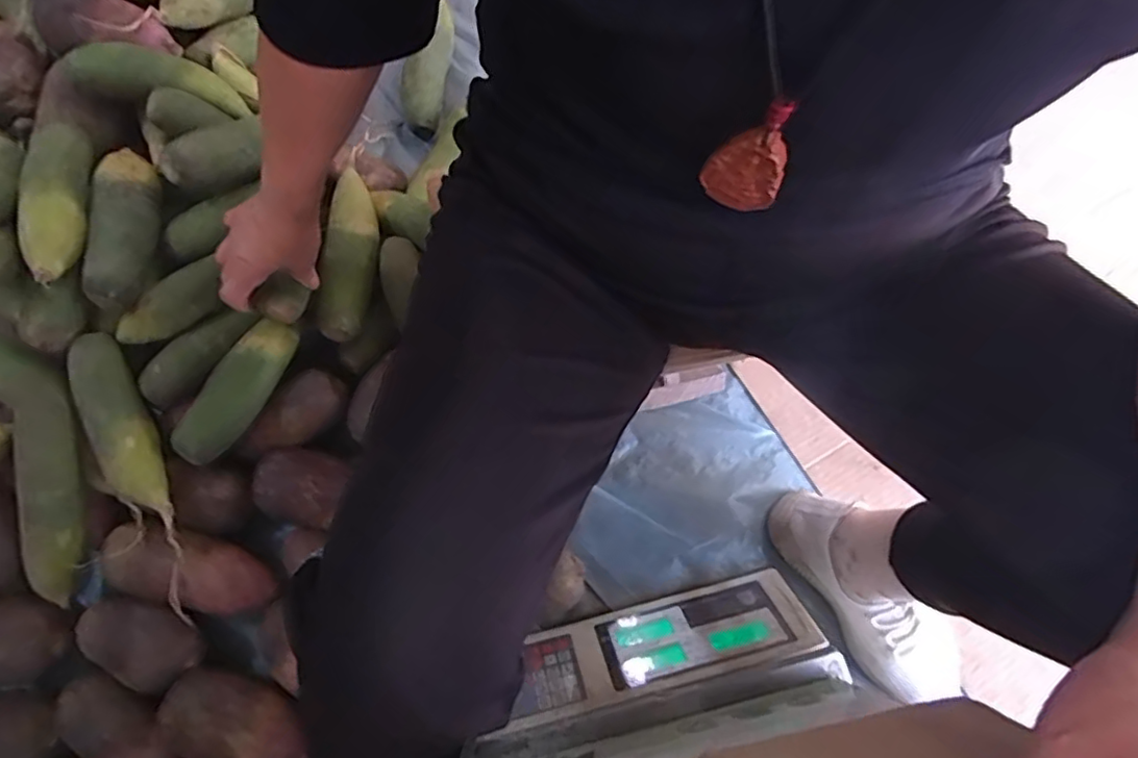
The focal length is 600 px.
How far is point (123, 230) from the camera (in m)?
0.594
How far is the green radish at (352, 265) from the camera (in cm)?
64.5
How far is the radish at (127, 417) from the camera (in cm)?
60.1
